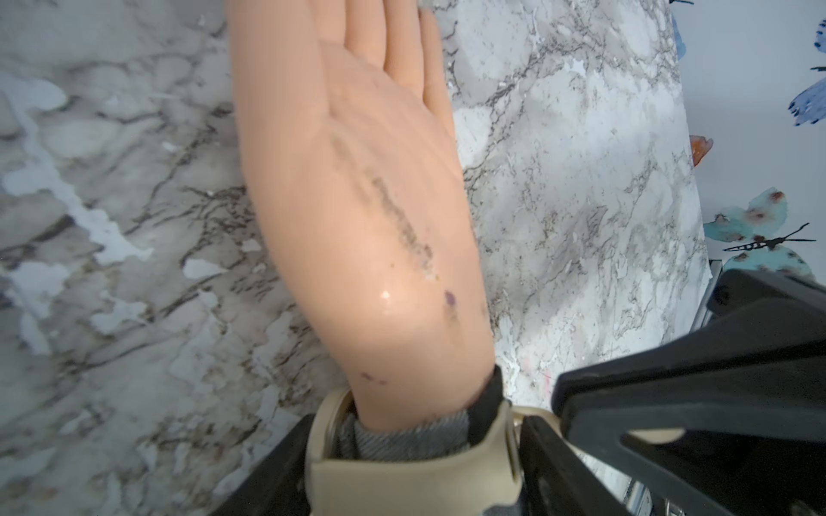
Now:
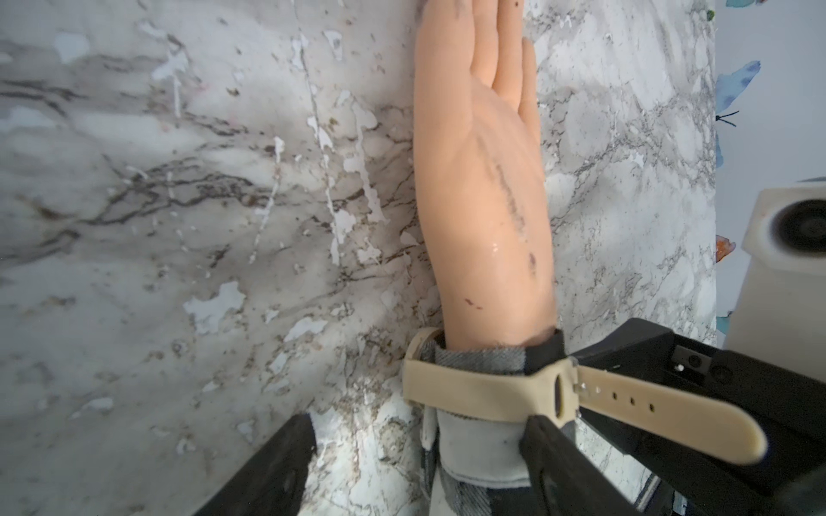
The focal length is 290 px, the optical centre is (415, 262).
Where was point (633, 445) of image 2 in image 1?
moved
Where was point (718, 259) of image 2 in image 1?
[696, 162]
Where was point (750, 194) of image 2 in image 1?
[720, 79]
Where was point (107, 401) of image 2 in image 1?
out of view
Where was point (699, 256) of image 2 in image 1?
[673, 164]
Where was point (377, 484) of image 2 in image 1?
out of view
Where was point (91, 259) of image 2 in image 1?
out of view
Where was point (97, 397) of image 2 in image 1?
out of view
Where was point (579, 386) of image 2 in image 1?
moved
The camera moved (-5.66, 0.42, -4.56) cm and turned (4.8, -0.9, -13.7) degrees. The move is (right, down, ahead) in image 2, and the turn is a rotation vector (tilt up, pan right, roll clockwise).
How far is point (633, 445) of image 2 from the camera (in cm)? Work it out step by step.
Match in image 1: it moved, so can't triangulate
Depth by eye ≈ 14.4 cm
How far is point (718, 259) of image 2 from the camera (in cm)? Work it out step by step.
Match in image 1: (696, 162)
Lens distortion: small
Corrected for the turn = (696, 162) rotated by (-4.8, 0.9, 13.7) degrees = (713, 256)
Parallax in x = 713 − 718 = -5 px, too small to triangulate
Depth by eye ≈ 50.5 cm
